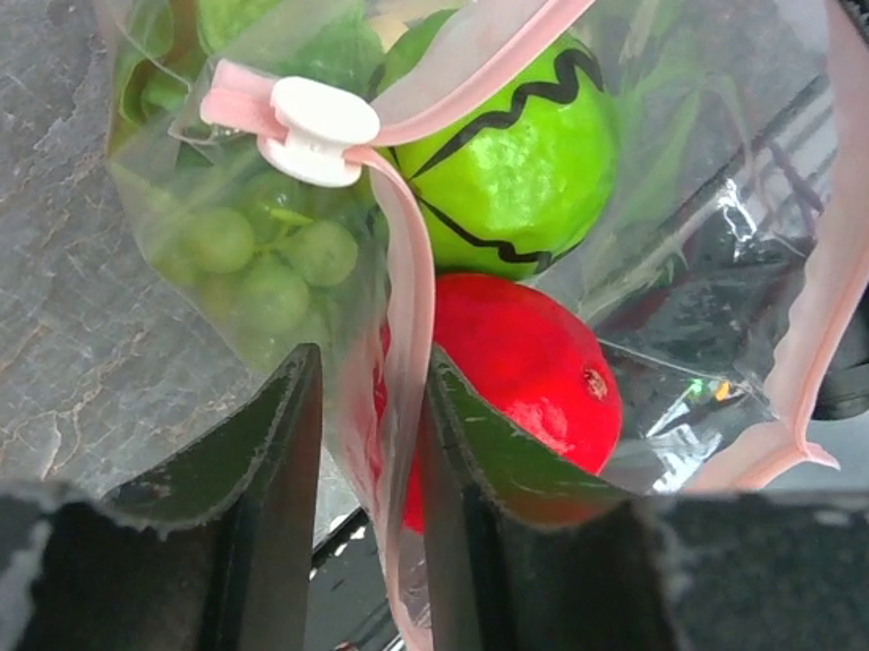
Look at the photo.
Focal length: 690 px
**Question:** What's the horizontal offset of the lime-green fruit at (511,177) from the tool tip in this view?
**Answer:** 3.6 cm right.

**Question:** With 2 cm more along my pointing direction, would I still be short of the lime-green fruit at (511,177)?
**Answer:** Yep.

